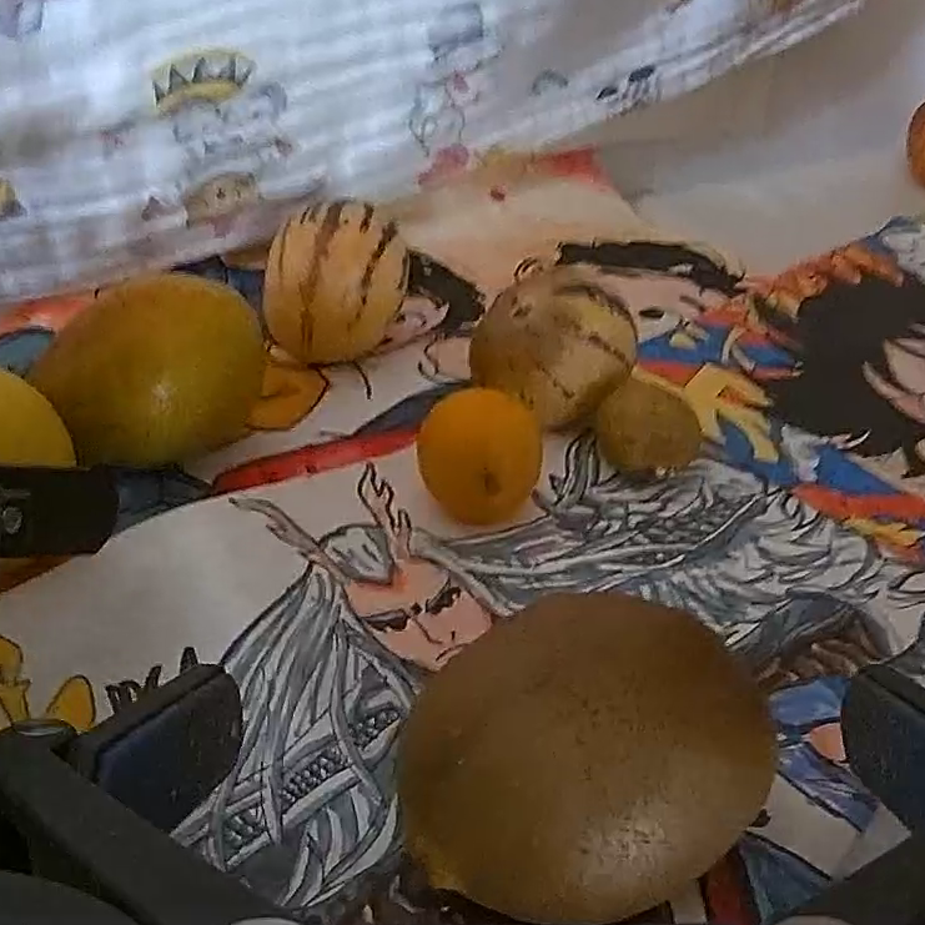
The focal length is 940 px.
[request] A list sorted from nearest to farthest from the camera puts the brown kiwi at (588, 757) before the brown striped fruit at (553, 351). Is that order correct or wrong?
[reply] correct
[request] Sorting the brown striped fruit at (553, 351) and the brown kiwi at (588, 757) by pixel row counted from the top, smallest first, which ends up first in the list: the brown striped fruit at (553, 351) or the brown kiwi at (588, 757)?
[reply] the brown striped fruit
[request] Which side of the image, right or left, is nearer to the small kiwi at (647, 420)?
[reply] right
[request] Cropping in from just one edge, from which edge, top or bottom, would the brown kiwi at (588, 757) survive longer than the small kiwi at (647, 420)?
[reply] top
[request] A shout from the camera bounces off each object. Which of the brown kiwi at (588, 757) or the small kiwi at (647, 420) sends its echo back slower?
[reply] the small kiwi
